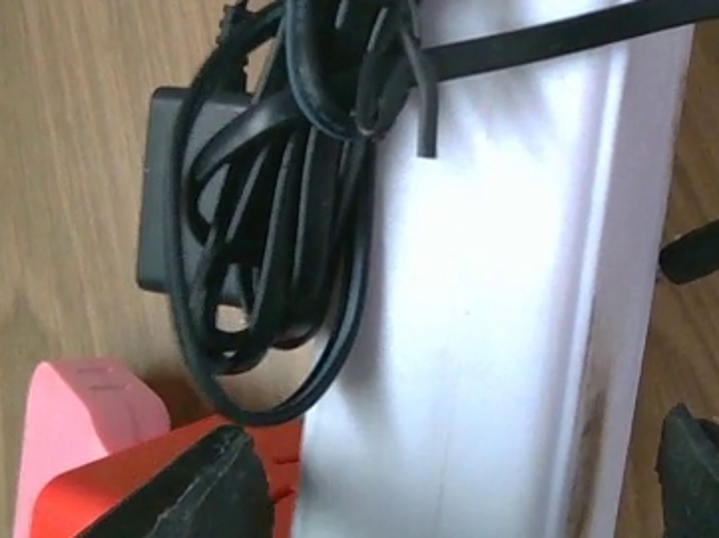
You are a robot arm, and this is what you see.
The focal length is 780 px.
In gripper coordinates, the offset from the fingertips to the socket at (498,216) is 0.3 centimeters to the right, 3.7 centimeters up and 0.4 centimeters back.
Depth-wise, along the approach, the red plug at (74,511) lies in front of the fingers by 2.0 centimeters.
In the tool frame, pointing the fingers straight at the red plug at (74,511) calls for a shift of 6.4 centimeters to the left and 3.0 centimeters down.
